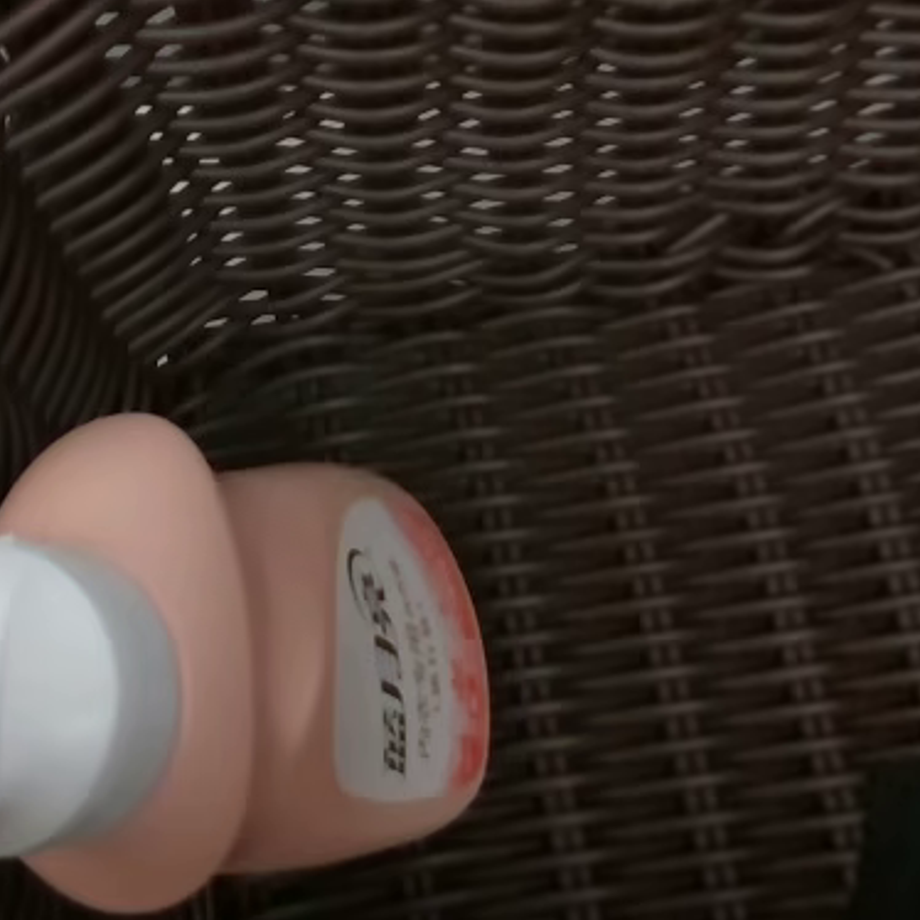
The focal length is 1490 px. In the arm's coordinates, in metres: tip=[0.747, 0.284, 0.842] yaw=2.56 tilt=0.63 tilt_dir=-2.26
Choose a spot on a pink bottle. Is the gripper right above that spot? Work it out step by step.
Pink bottle: pixel (276, 702)
Where the gripper would land: (330, 809)
Offset right in the picture ~ -0.007 m
Offset up in the picture ~ 0.011 m
Picture right, in the arm's axes = (cos(yaw), sin(yaw)) = (cos(2.56), sin(2.56)) = (-0.836, 0.549)
Picture up, in the arm's axes = (-sin(yaw), cos(yaw)) = (-0.549, -0.836)
Move = offset right * picture right + offset up * picture up = -0.007 * (-0.836, 0.549) + 0.011 * (-0.549, -0.836) = (0.000, -0.013) m
New position = tip + move = (0.747, 0.284) + (0.000, -0.013) = (0.747, 0.271) m
Distance to move = sqrt(0.000**2 + (-0.013)**2) = 0.013 m
Lined up (within 0.02 m)? 0.013 < 0.02, so yes
